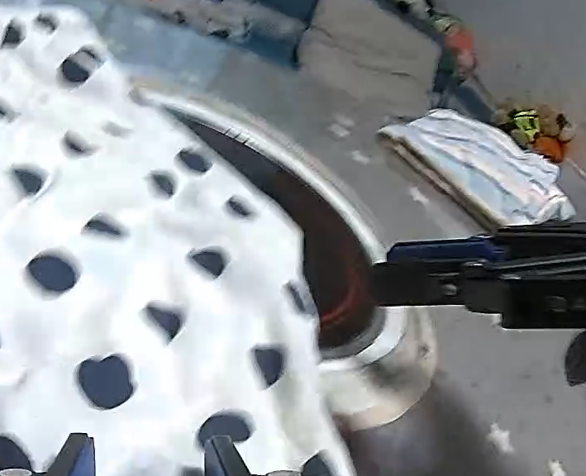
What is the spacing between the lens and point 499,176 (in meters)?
0.702

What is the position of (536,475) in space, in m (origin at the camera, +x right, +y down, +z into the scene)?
(0.165, 0.145, 0.354)

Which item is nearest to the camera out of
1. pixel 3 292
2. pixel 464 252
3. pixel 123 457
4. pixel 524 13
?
pixel 123 457

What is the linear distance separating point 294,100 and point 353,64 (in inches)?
68.87

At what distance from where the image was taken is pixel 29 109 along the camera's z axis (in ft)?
1.025

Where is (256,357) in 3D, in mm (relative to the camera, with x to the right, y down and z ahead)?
(-15, 49, 250)

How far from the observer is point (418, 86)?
2449 millimetres

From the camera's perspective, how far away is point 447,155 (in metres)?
0.705

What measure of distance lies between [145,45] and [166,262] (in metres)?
0.336

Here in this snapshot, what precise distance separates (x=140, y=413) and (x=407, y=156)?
1.837 ft

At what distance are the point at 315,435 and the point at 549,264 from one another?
0.385 feet

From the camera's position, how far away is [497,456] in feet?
1.123

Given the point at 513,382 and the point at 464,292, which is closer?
the point at 464,292

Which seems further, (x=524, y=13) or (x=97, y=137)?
(x=524, y=13)

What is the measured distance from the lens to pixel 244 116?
1.714 ft

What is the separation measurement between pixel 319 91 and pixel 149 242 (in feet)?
1.624

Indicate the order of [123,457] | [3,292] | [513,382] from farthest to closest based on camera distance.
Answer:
[513,382]
[3,292]
[123,457]

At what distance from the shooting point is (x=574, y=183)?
194.9 centimetres

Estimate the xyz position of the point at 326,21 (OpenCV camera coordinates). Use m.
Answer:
(0.157, -0.821, 2.245)

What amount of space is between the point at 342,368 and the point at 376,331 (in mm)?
58

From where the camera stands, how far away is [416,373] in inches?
14.06

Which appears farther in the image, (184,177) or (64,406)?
(184,177)

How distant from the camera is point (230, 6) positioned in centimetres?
201.0
